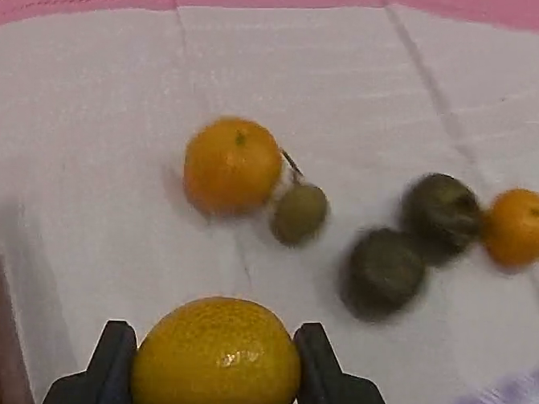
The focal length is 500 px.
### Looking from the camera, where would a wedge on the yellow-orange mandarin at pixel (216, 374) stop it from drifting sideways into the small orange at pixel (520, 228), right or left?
right

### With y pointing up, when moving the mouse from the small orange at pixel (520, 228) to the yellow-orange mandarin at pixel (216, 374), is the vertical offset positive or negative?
negative

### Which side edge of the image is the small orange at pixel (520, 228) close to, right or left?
right

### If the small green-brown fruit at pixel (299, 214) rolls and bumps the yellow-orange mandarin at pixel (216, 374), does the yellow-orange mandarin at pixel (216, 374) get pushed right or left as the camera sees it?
left

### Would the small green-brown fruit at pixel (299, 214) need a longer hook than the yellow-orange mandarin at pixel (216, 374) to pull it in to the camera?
yes

